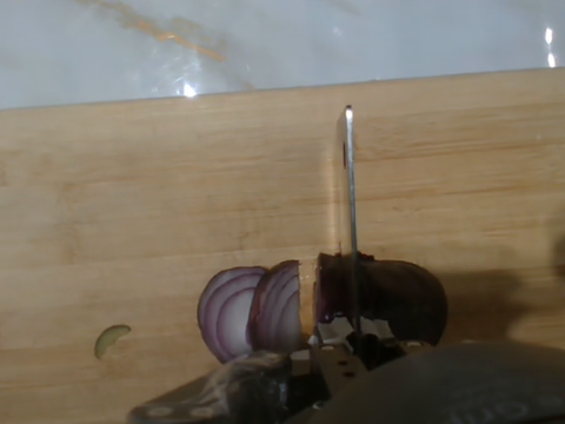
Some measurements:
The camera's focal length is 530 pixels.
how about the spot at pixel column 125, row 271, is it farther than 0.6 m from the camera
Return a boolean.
False

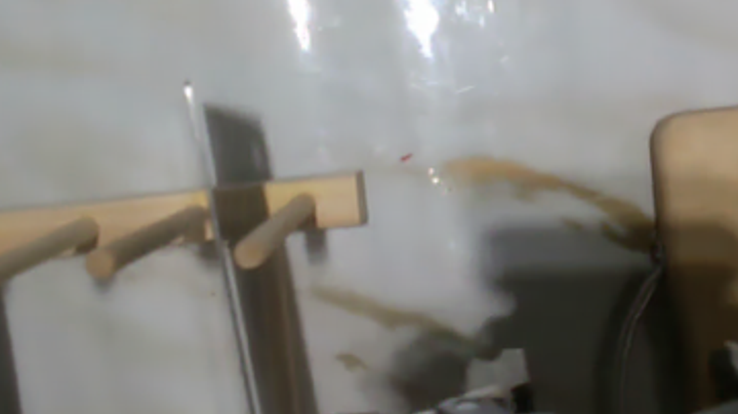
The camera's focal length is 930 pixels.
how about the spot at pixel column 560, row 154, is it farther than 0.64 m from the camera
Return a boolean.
False

